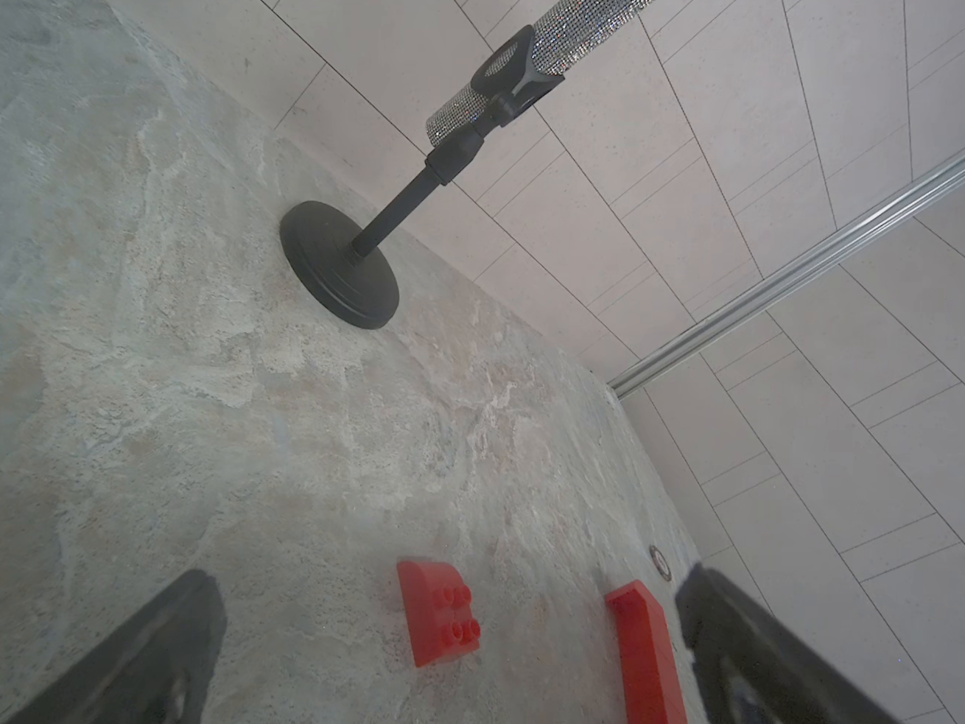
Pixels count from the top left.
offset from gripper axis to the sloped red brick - left 0.8 cm and down 14.7 cm
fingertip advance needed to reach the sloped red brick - 8.8 cm
